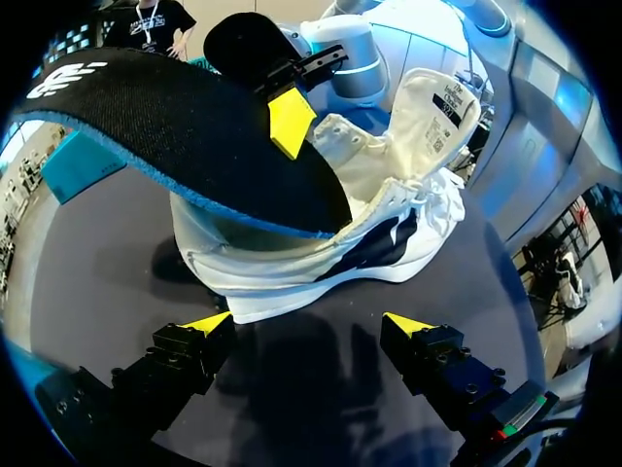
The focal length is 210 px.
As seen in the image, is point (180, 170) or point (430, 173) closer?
point (180, 170)

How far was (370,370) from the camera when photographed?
143 mm

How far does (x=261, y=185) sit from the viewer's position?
72 mm

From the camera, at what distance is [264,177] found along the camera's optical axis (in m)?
0.075

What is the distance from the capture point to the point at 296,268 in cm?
10.9

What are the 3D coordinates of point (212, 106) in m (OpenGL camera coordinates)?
(-0.037, 0.051, -0.061)

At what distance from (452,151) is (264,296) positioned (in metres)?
0.160

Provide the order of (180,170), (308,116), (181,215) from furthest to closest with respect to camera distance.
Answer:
(308,116), (181,215), (180,170)

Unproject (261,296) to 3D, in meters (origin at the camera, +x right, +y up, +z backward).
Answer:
(-0.034, -0.041, -0.139)

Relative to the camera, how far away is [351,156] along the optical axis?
5.85 inches

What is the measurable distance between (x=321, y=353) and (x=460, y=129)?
192mm

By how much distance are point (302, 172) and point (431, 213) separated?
12.7 cm

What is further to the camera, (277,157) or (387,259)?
(387,259)

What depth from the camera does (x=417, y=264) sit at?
0.571 feet

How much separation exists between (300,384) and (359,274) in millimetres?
107

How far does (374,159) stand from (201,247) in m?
0.141

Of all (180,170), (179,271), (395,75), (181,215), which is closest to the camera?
(180,170)

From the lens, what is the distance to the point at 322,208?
0.106 meters

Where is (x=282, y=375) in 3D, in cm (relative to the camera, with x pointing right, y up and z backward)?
(-2.2, -11.1, -13.9)

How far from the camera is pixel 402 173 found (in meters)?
0.145

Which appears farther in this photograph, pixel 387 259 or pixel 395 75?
pixel 395 75

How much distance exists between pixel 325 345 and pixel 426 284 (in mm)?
122

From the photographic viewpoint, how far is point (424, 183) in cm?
11.6
